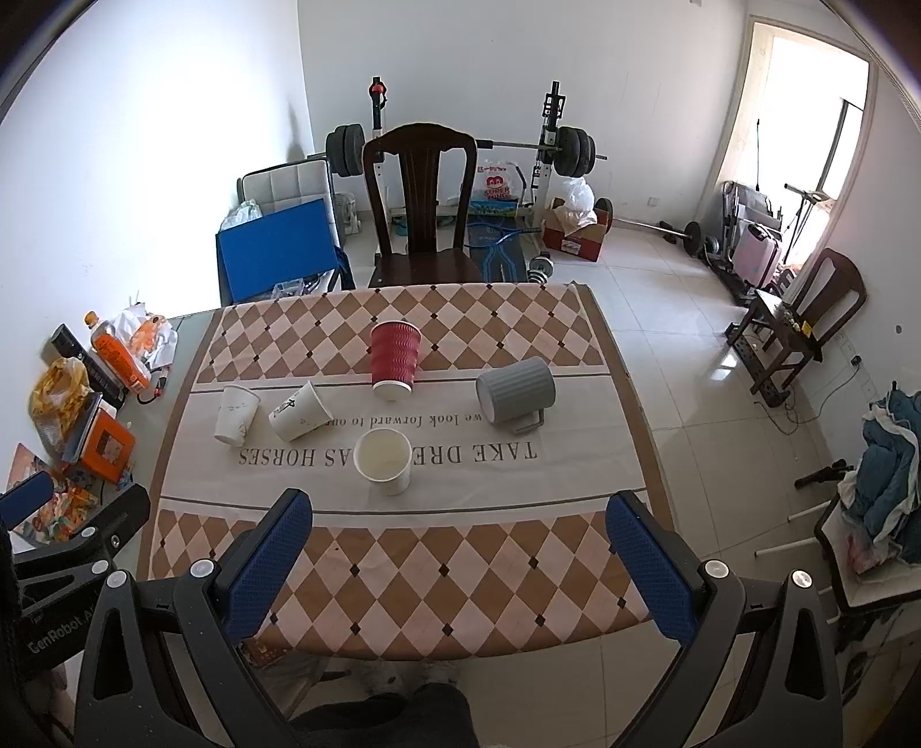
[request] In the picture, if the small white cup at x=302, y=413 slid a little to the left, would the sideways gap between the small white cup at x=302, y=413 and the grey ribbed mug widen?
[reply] yes
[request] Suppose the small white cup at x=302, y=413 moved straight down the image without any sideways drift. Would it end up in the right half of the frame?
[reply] no
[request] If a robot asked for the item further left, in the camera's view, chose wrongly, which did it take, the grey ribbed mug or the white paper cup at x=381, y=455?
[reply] the grey ribbed mug
